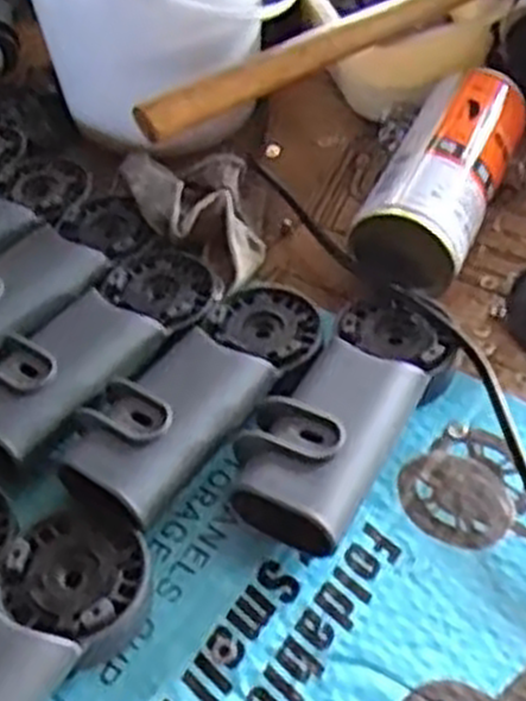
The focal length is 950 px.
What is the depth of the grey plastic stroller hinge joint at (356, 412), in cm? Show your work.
Edges: (409, 312), (261, 532)
Physical size ~ 13.2 cm
Size in the image = sqrt((409 - 261)**2 + (532 - 312)**2) = 265 px
Depth = focal length * physical size / size in the image = 950 * 13.2 / 265 = 47.3 cm
